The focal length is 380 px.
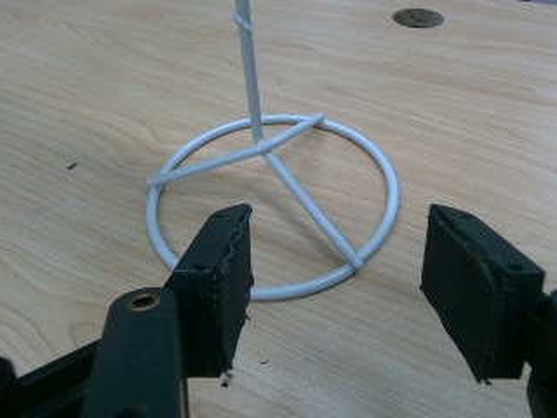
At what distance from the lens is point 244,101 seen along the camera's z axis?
27.6cm

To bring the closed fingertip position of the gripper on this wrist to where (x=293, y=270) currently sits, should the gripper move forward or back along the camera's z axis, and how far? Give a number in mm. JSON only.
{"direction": "forward", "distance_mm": 64}

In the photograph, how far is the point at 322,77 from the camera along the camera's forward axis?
0.292 m

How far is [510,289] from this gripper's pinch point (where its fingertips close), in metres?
0.053

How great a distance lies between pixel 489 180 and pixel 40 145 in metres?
0.281

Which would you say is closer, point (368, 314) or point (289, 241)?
point (368, 314)

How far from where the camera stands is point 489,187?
0.655ft

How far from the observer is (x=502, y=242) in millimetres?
77

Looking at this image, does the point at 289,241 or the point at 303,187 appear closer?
the point at 289,241

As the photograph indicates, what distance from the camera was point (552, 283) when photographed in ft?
0.519

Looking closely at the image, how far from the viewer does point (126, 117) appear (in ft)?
0.900

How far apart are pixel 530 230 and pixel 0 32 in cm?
49.4

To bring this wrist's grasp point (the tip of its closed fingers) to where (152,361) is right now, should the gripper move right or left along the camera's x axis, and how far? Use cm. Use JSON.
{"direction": "left", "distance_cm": 3.5}

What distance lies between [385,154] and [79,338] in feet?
0.599

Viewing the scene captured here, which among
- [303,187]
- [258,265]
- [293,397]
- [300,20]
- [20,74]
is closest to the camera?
[293,397]

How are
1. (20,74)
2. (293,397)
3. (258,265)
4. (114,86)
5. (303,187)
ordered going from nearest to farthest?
(293,397) < (258,265) < (303,187) < (114,86) < (20,74)

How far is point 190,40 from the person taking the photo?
354 millimetres

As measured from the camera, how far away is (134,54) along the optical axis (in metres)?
0.341

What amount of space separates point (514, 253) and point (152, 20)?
419mm

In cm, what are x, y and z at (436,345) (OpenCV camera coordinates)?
(6.3, 5.4, 14.6)

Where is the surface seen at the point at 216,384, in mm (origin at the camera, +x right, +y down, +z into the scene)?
(-23, 66, 145)

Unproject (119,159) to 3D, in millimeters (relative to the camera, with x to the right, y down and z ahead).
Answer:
(-98, -31, 242)

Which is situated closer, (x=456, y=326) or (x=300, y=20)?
(x=456, y=326)

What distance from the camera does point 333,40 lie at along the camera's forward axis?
333mm

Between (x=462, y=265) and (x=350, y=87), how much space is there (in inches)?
8.84

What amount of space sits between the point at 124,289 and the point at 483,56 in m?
0.311

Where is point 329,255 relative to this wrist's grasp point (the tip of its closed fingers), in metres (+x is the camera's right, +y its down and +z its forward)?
(0.008, 0.015, 0.068)
